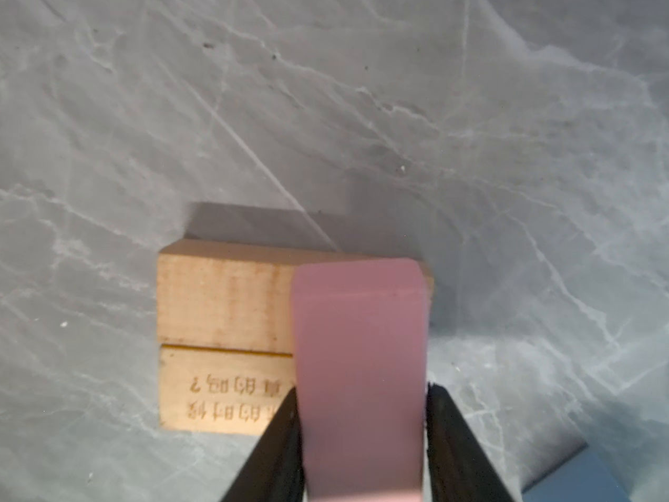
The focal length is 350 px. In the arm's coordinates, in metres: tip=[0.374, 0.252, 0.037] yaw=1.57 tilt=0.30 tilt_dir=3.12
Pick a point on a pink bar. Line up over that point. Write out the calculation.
Pink bar: at (359, 361)
Going straight down, the gripper lands at: (363, 405)
Error right in the image: about -0.001 m
Error up in the image: about 0.019 m
Image right, in the arm's axes = (cos(yaw), sin(yaw)) = (cos(1.57), sin(1.57)) = (0.001, 1.000)
Image up, in the arm's axes = (-sin(yaw), cos(yaw)) = (-1.000, 0.001)
Move = error right * image right + error up * image up = -0.001 * (0.001, 1.000) + 0.019 * (-1.000, 0.001) = (-0.019, -0.001) m
Goal = tip + move = (0.374, 0.252) + (-0.019, -0.001) = (0.355, 0.251) m
Length of the move = sqrt((-0.019)^2 + (-0.001)^2) = 0.019 m
Lined up already (within 0.02 m)? 0.019 < 0.02, so yes
